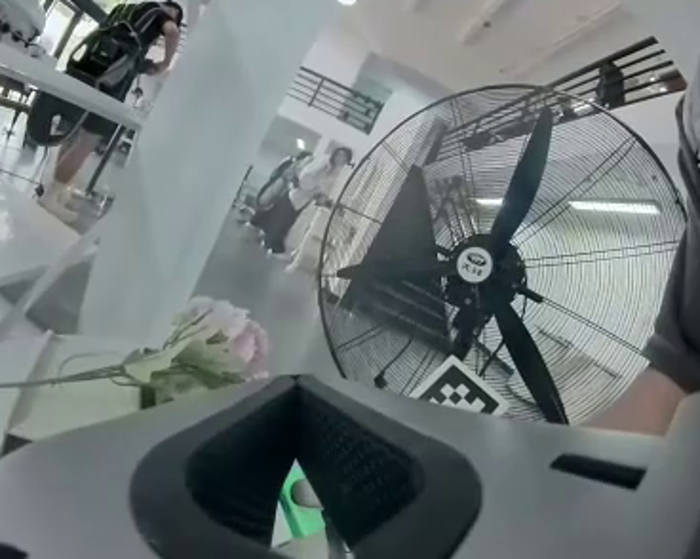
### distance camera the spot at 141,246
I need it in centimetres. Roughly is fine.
54 cm

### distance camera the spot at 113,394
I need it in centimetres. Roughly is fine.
23 cm

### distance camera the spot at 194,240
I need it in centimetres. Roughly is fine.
61 cm

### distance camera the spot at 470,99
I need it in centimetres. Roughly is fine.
55 cm

